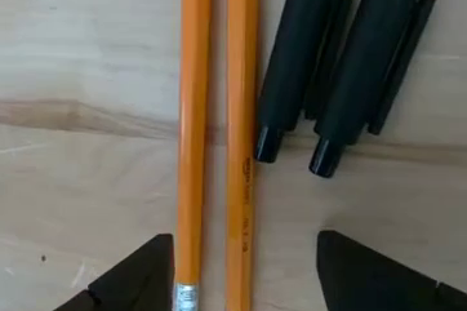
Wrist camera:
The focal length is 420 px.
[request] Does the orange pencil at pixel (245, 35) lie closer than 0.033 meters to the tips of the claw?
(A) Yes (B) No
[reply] B
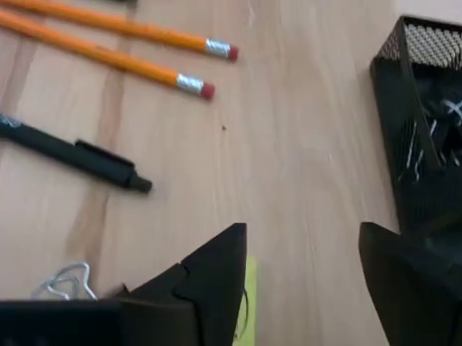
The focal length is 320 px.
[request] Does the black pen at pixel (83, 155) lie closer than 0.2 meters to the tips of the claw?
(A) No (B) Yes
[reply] B
